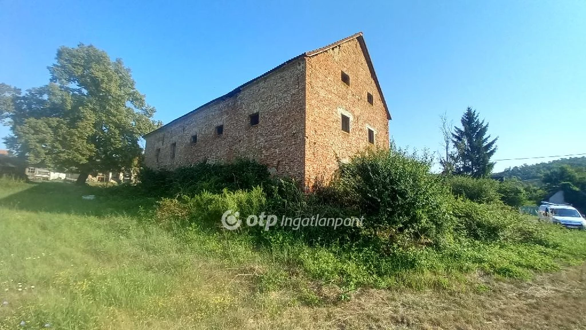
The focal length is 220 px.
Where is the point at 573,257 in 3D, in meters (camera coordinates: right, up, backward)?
(8.51, -2.81, -6.83)

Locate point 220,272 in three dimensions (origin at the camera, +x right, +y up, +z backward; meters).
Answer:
(-1.52, -2.23, -4.68)

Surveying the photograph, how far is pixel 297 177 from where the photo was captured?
862 centimetres

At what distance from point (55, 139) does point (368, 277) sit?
20.6 meters

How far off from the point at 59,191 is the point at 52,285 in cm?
1555

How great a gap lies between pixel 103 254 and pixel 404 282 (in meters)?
6.81

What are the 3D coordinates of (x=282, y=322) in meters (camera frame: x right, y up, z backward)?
(-0.15, -2.36, -3.36)

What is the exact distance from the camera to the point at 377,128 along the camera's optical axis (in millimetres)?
14008

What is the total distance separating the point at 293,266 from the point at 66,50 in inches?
889

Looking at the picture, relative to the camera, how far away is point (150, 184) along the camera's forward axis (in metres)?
14.3

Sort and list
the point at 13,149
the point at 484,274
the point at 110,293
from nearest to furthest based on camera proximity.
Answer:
the point at 110,293, the point at 484,274, the point at 13,149

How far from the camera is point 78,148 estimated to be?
15578 mm

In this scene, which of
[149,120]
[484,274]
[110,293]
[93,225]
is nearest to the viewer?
[110,293]

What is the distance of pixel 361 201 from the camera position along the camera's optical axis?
6.82m

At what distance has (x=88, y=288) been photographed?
12.0 feet

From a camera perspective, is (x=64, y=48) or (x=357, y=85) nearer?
(x=357, y=85)

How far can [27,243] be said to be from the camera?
548 centimetres

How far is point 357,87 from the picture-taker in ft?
41.1

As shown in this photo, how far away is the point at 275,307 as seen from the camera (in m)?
3.69

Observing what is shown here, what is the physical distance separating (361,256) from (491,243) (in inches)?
213

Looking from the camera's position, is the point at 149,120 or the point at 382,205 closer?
the point at 382,205

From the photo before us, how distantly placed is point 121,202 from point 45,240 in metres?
5.61

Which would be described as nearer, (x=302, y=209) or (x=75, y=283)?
(x=75, y=283)
